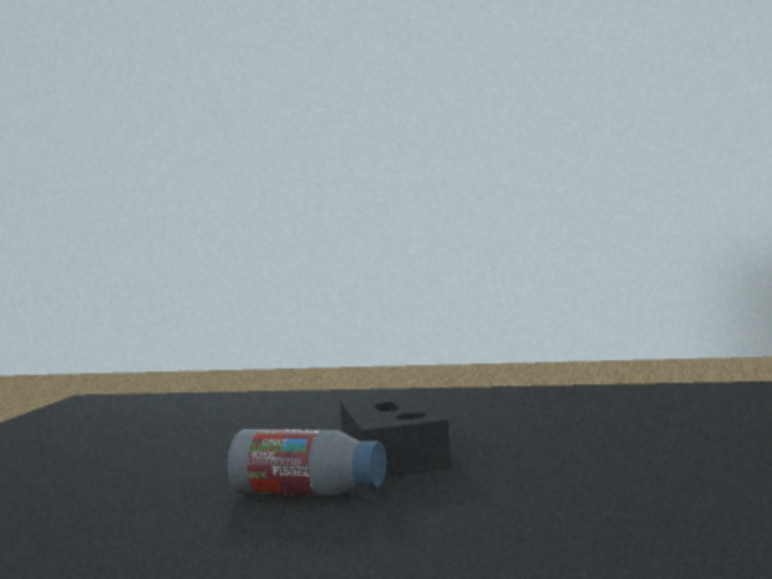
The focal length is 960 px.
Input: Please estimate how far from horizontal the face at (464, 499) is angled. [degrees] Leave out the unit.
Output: 0
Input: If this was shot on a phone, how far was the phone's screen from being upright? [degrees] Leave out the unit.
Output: 6
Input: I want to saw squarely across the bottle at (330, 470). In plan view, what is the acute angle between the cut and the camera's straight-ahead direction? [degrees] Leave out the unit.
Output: 21
